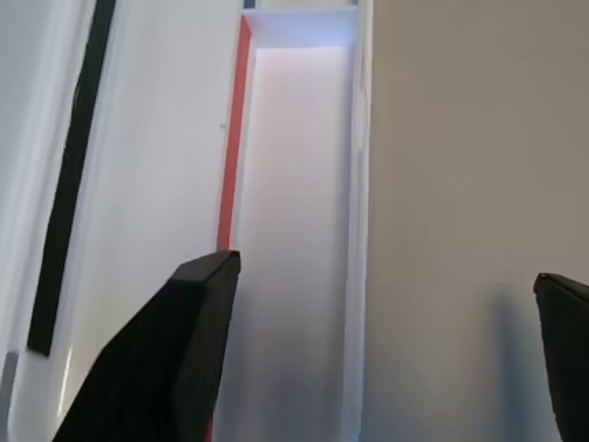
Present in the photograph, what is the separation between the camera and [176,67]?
0.591 ft

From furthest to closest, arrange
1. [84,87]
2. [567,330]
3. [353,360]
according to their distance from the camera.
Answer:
1. [84,87]
2. [353,360]
3. [567,330]

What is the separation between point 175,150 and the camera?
0.555 ft

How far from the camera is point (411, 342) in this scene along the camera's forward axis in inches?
5.35

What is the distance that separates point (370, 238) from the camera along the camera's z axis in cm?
14.9

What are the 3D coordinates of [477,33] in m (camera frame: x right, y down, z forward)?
(0.056, -0.058, 0.166)

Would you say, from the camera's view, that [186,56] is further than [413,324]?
Yes

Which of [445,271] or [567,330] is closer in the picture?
[567,330]

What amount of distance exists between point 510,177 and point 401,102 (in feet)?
0.130

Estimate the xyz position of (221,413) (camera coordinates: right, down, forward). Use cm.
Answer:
(-1.9, 5.0, 14.0)

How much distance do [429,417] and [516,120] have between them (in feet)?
0.285

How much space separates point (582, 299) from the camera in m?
0.100

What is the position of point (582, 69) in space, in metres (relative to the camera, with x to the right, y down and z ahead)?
(0.084, -0.045, 0.154)

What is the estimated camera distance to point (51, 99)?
167mm

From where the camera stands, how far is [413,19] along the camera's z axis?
17.3cm

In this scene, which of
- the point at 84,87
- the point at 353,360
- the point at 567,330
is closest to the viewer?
the point at 567,330

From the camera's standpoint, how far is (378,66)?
0.170 m

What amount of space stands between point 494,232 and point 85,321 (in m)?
0.114

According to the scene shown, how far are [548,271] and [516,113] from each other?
0.048 metres

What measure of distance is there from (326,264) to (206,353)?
0.053 m

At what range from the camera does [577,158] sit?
14.4 centimetres

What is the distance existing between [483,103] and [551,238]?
4.5 centimetres
